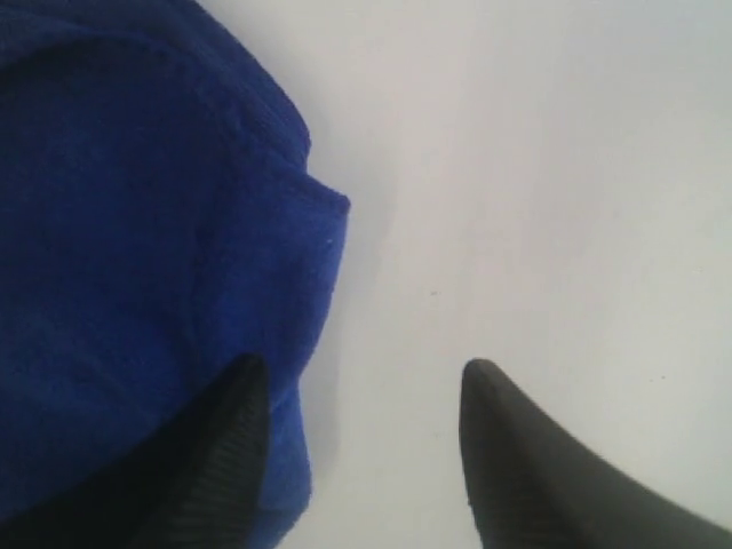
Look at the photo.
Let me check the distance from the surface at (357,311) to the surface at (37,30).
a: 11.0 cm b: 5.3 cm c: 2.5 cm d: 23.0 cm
a
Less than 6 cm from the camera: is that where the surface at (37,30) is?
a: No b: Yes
a
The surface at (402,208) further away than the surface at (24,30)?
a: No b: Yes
b
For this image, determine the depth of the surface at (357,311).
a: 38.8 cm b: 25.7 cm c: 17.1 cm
c
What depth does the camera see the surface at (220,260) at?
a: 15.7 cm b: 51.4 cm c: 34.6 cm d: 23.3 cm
a
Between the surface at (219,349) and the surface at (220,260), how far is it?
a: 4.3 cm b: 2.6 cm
b
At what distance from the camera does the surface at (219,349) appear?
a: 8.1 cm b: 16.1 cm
b
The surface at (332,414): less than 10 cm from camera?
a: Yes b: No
b
